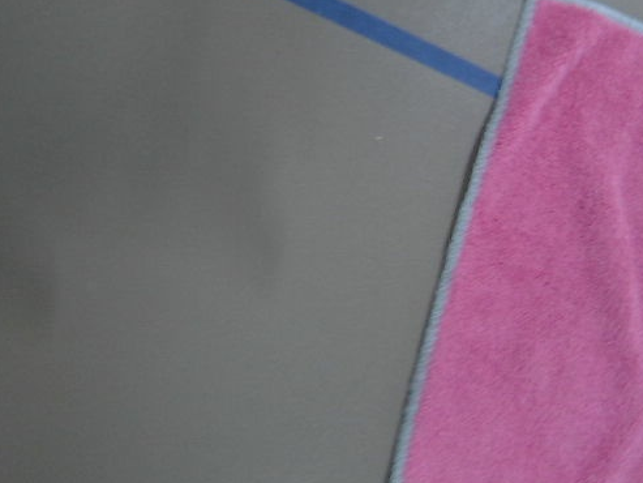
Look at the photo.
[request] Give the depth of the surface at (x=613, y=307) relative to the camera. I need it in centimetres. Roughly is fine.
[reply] about 29 cm
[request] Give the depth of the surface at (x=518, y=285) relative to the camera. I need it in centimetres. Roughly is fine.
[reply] about 28 cm
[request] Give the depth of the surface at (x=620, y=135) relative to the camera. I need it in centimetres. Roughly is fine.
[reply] about 29 cm
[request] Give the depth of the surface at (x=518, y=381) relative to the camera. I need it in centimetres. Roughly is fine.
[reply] about 28 cm
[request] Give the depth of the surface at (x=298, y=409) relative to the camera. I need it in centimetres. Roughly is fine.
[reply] about 25 cm
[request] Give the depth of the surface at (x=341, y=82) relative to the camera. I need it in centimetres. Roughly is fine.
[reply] about 25 cm
